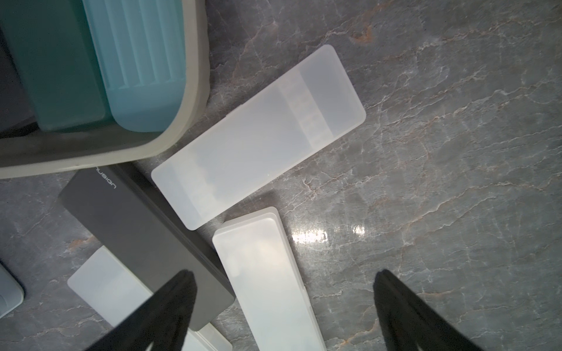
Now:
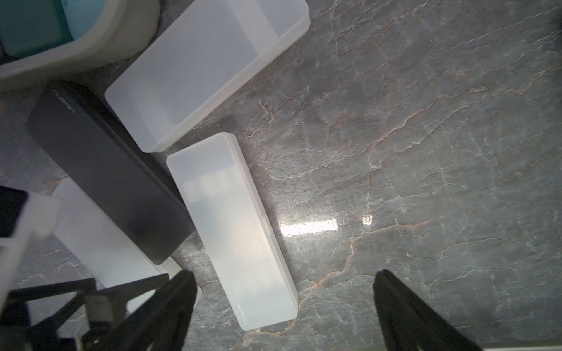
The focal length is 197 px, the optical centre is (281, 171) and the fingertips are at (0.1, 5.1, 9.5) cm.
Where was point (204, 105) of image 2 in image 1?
[253, 189]
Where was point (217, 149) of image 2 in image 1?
[264, 227]
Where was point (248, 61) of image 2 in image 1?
[302, 155]
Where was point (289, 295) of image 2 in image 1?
out of view
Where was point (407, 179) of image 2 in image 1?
[435, 255]
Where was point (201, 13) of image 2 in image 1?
[259, 108]
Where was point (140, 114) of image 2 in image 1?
[186, 193]
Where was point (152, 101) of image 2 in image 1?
[200, 183]
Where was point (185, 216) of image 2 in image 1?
[225, 286]
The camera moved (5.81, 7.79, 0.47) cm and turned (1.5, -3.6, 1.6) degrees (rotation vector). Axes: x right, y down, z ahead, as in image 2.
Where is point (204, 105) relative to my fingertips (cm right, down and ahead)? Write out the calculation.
Match in image 1: (253, 189)
Lens distortion: small
With the camera's turn undone = (253, 189) rotated by (-1.5, 3.6, -1.6) degrees = (266, 195)
Disparity in y = 195 - 105 = 90 px
Pixels from centre = 195 - 171 = 24 px
Depth = (focal length * move down - pixels from centre * move ahead) / disparity = (197 * 7.79 - 24 * 0.47) / 90 = (1534.63 - 11.28) / 90 = 1523.35 / 90 = 16.9 cm
Right of the camera: about -6.6 cm
Down from the camera: about -5.3 cm
From the fingertips = (right, down, depth) - fingertips = (-6.6, -5.3, 16.9) - (0.1, 5.1, 9.5) = (-6.7, -10.4, 7.4) cm
Between the fingers? no
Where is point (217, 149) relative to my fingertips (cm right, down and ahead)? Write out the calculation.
Match in image 1: (264, 227)
Lens distortion: small
With the camera's turn undone = (264, 227) rotated by (-1.5, 3.6, -1.6) degrees = (278, 233)
Disparity in y = 233 - 149 = 84 px
Pixels from centre = 233 - 171 = 62 px
Depth = (focal length * move down - pixels from centre * move ahead) / disparity = (197 * 7.79 - 62 * 0.47) / 84 = (1534.63 - 29.14) / 84 = 1505.49 / 84 = 17.9 cm
Right of the camera = (x - centre x) * depth / focal length = (217 - 281) * 17.9 / 197 = -5.8 cm
Down from the camera = (y - centre y) * depth / focal length = (149 - 171) * 17.9 / 197 = -2.0 cm
From the fingertips = (right, down, depth) - fingertips = (-5.8, -2.0, 17.9) - (0.1, 5.1, 9.5) = (-5.9, -7.1, 8.4) cm
Between the fingers? no
